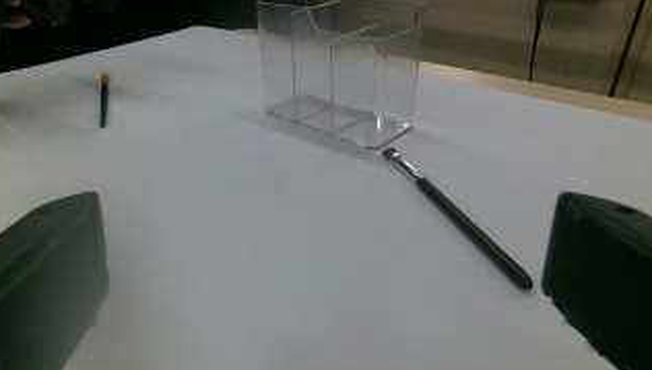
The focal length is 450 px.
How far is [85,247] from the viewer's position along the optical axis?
7.4 centimetres

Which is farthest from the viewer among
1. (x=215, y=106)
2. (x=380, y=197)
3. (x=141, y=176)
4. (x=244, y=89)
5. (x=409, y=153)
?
(x=244, y=89)

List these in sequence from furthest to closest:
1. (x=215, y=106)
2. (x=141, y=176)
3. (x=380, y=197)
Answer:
(x=215, y=106)
(x=141, y=176)
(x=380, y=197)

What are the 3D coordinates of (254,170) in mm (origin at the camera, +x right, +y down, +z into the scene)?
(-52, -11, 323)

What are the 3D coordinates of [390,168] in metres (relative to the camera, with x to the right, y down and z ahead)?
(0.045, -0.012, 0.326)

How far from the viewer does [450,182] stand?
1.005 feet

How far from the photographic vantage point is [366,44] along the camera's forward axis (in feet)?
1.017

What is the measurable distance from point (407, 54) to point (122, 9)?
0.813 meters

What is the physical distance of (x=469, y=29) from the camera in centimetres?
153.4

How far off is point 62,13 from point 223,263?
0.941ft

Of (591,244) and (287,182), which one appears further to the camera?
(287,182)

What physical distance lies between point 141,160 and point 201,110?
0.335ft

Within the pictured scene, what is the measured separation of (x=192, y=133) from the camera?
0.381 metres

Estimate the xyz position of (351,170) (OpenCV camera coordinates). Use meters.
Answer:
(0.017, -0.010, 0.322)

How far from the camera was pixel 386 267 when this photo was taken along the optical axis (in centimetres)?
23.6

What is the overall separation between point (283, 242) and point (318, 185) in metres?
0.065

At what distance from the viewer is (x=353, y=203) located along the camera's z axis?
28.6 cm

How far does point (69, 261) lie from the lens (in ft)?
0.226

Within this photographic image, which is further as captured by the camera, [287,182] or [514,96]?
[514,96]

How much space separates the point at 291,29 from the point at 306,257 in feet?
0.635

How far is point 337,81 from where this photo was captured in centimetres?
34.1

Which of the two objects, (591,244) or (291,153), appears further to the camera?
(291,153)

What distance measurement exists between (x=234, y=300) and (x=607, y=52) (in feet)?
4.808
